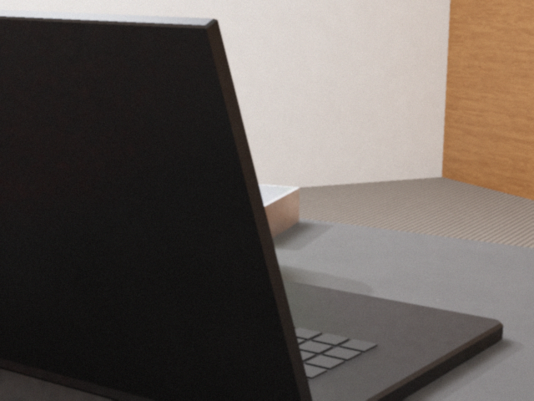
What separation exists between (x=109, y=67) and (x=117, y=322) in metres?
0.151

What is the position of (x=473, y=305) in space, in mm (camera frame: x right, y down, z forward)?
(144, 73, 815)

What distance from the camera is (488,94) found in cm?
501.1

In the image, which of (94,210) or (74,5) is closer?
(94,210)

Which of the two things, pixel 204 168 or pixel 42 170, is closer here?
pixel 204 168

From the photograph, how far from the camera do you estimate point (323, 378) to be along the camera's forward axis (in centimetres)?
62.2

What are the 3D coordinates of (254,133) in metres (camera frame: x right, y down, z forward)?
(-0.050, -0.279, 4.848)

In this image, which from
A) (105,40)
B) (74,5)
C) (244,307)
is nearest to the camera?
(105,40)

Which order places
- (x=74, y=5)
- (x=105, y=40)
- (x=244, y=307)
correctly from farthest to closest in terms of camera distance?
(x=74, y=5) → (x=244, y=307) → (x=105, y=40)

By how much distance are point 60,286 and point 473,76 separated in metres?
4.654

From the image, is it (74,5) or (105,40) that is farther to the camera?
(74,5)

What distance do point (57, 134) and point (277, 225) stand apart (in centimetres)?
51.9

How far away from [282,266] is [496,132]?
4.190m

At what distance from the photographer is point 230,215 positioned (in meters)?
0.489

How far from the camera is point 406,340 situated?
2.267ft

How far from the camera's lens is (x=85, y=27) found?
0.474 m

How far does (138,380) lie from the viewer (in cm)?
59.5

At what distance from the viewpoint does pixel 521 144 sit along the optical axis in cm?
484.2

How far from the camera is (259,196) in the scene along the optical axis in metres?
0.483

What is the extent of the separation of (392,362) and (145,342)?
6.00 inches

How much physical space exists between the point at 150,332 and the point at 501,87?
177.98 inches

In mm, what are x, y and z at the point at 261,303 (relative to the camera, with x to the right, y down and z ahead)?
(-2, 45, 510)

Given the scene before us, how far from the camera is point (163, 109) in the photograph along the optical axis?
0.476m
